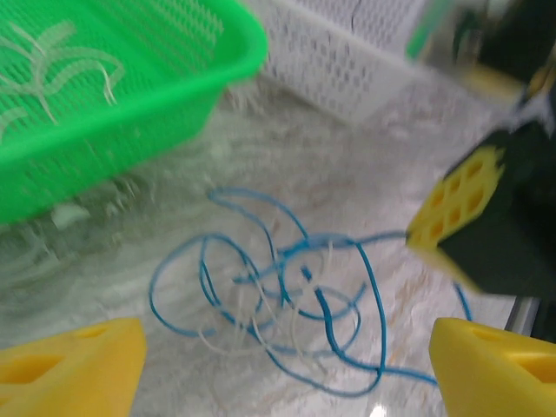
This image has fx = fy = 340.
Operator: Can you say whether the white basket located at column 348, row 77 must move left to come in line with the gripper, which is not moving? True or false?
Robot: True.
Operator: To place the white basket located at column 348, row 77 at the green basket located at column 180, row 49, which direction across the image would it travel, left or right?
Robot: Left.
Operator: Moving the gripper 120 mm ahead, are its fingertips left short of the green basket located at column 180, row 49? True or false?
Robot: True.
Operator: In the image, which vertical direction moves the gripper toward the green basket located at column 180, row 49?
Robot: Up.
